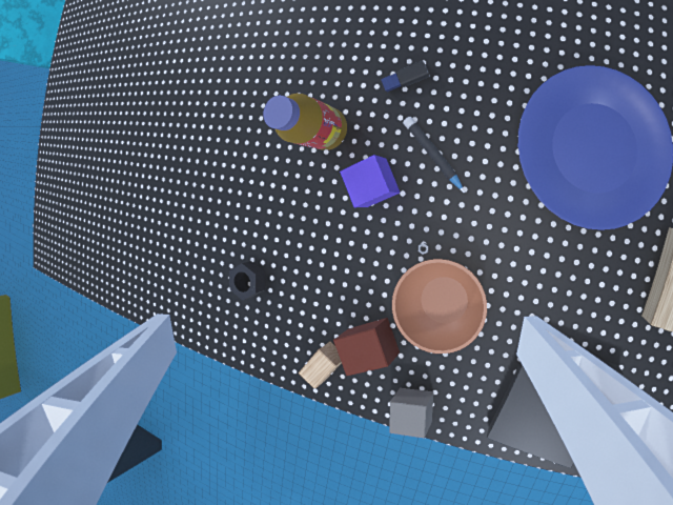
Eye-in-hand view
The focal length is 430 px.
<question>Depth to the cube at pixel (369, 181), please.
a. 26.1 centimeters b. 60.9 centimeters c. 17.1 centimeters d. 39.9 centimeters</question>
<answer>d</answer>
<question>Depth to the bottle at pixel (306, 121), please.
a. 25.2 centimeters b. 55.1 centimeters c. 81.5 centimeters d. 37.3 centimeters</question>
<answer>d</answer>
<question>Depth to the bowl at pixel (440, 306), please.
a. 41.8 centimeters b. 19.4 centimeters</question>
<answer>a</answer>
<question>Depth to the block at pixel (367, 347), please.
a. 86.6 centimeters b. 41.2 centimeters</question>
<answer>b</answer>
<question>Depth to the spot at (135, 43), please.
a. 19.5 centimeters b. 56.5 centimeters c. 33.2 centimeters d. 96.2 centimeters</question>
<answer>b</answer>
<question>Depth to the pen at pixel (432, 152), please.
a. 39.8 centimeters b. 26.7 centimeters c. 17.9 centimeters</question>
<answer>a</answer>
